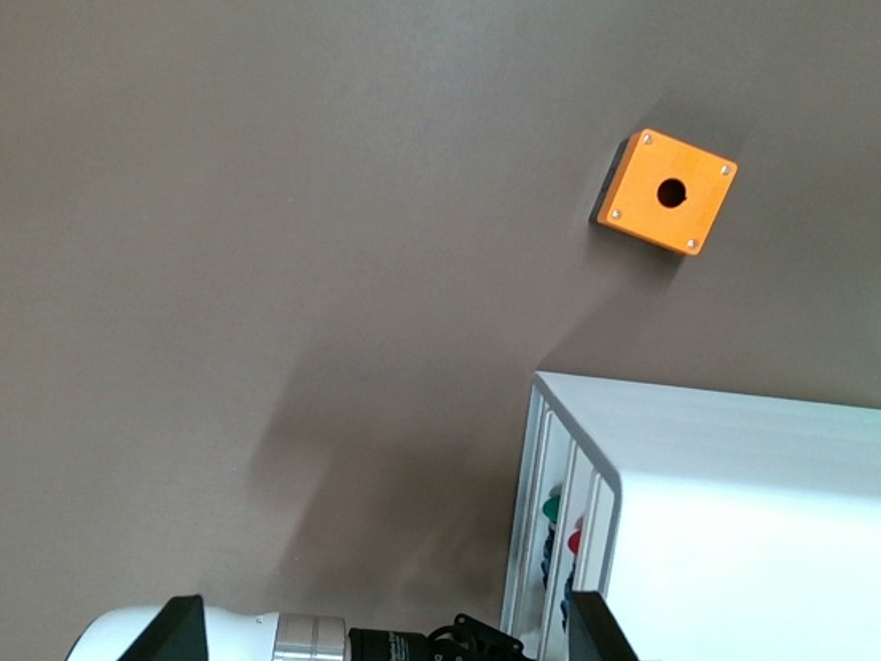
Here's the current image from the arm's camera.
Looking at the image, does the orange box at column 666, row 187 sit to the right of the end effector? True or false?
True.

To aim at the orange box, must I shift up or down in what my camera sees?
Up, in the image.

